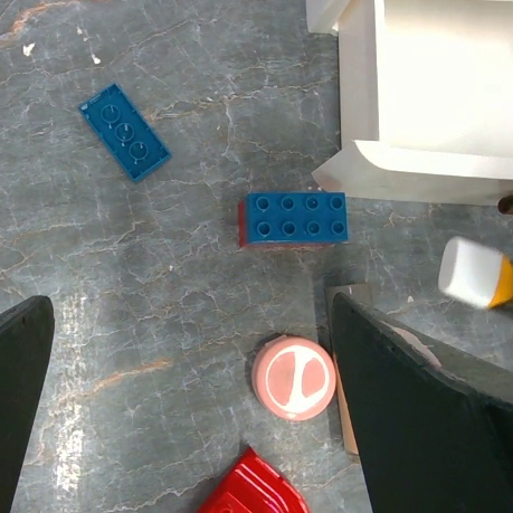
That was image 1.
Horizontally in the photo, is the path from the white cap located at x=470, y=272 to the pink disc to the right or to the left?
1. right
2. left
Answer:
2
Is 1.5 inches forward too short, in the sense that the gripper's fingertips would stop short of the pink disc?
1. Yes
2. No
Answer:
1
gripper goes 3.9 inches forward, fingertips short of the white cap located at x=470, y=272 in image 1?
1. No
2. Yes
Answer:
1
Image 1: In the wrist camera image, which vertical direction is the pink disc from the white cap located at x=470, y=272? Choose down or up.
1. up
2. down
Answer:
2
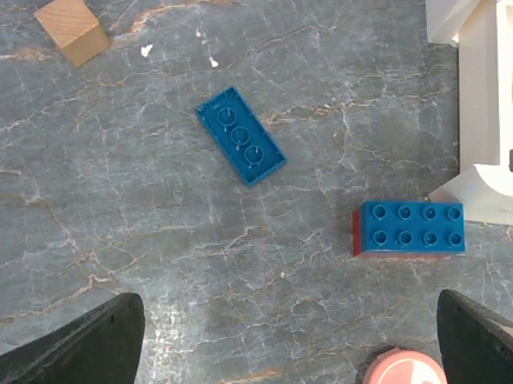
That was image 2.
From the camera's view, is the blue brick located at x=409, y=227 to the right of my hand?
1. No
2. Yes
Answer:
2
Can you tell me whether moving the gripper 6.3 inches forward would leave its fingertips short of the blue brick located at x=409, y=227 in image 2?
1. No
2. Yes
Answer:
1
